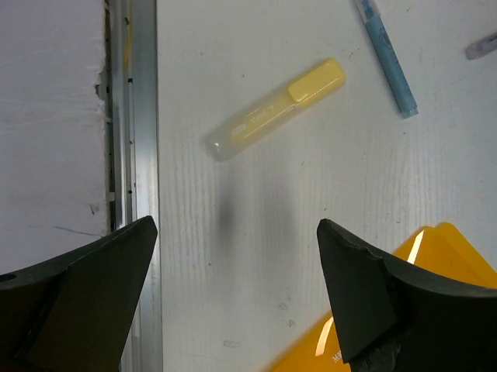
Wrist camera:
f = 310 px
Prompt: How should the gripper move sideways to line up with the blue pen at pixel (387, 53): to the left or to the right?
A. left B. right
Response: B

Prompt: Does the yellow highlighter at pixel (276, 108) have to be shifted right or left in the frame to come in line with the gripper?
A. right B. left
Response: B

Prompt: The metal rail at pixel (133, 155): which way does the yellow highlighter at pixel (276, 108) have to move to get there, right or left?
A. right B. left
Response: B

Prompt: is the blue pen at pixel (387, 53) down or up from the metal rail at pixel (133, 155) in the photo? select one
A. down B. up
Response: B

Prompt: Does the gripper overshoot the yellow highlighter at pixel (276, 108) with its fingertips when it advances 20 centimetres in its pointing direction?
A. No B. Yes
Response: B

